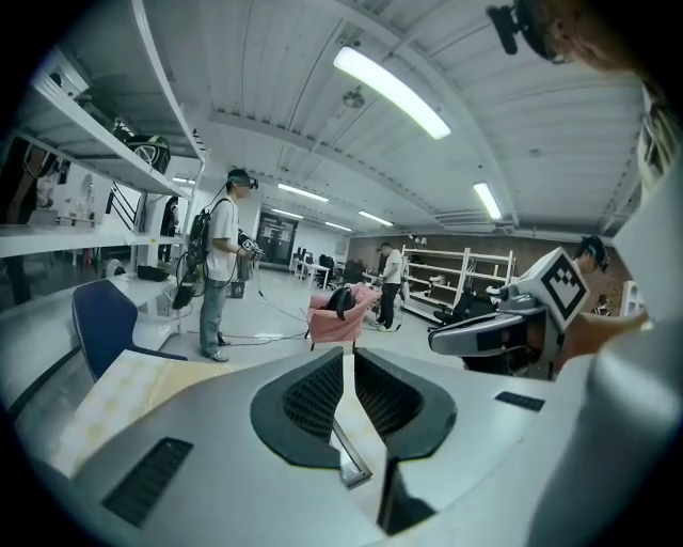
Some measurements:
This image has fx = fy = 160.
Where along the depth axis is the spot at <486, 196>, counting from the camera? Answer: Relative to the camera, the spot at <486, 196> sits at a depth of 1.85 metres.
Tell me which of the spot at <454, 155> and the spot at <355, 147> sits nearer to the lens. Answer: Of the spot at <454, 155> and the spot at <355, 147>, the lower depth value goes to the spot at <454, 155>.
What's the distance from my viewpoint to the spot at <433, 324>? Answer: The spot at <433, 324> has a depth from the camera of 3.73 metres.
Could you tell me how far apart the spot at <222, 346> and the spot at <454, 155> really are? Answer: The spot at <454, 155> lies at a distance from the spot at <222, 346> of about 3.83 metres.
